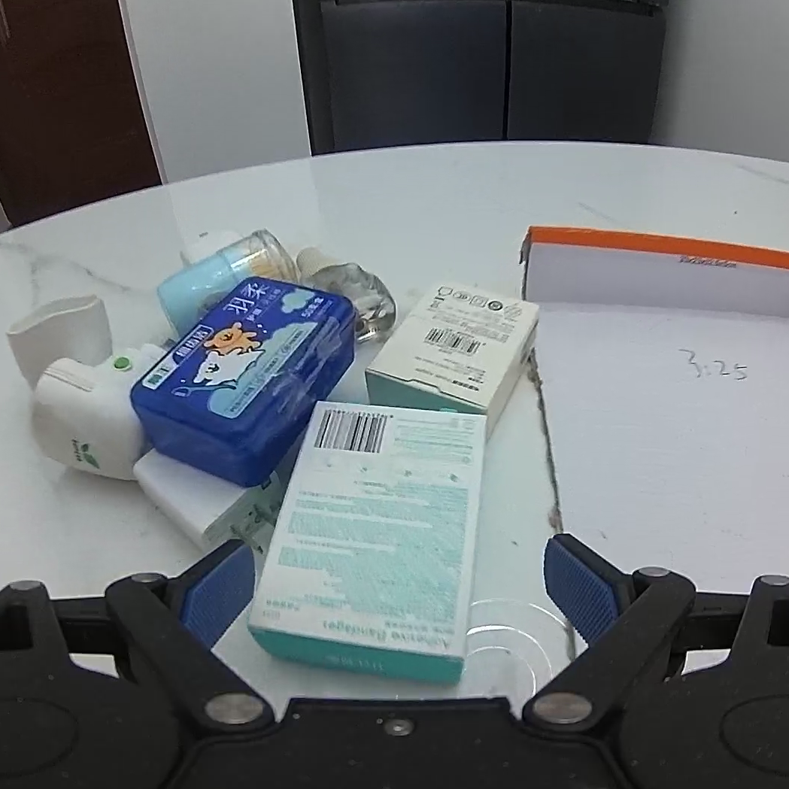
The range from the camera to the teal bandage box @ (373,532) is 7 in.
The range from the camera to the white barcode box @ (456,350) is 10 in.
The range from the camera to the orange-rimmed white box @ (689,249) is 11 in.
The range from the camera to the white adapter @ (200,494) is 8 in.
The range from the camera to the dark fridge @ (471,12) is 38 in.
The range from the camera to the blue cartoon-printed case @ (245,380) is 8 in.
